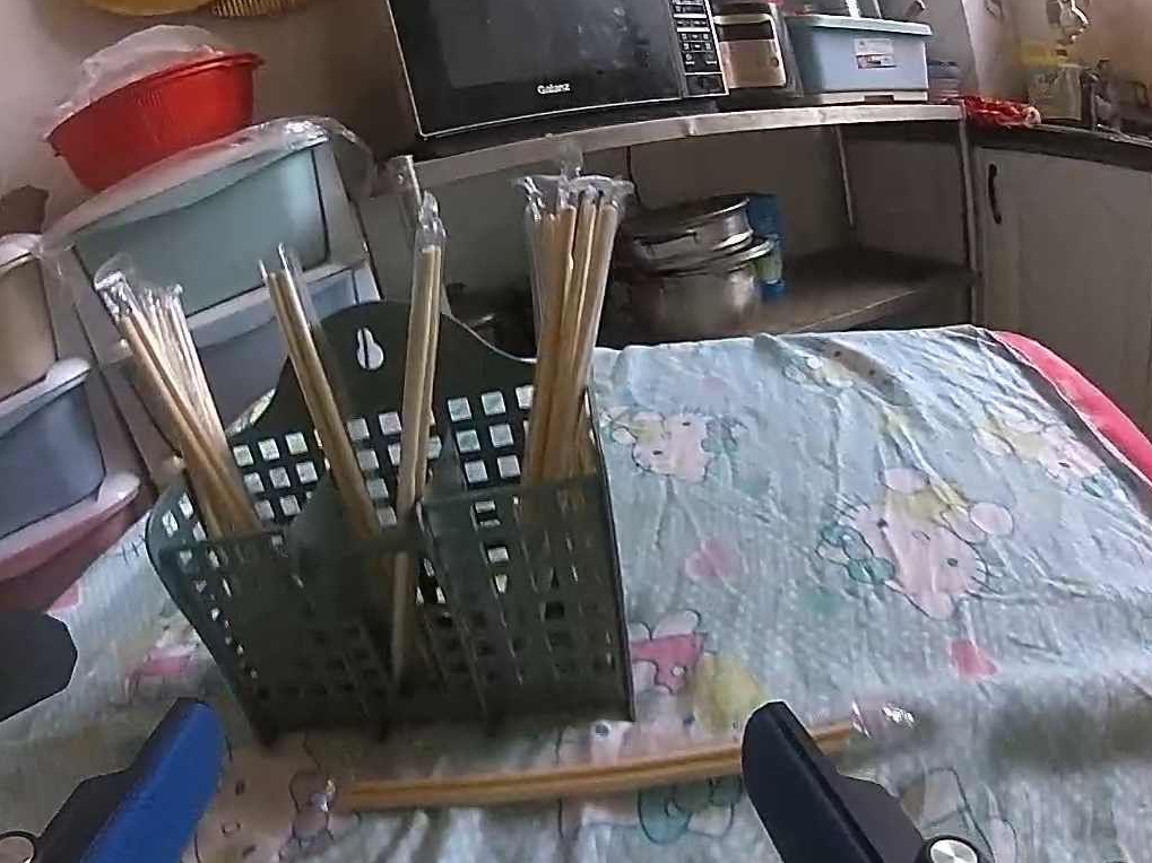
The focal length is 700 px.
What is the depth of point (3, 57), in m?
0.704
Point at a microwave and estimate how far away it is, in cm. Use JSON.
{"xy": [445, 37], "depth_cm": 66.3}
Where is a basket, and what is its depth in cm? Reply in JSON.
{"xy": [521, 603], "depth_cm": 24.6}
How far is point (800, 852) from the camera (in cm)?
8.6
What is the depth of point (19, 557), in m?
0.730
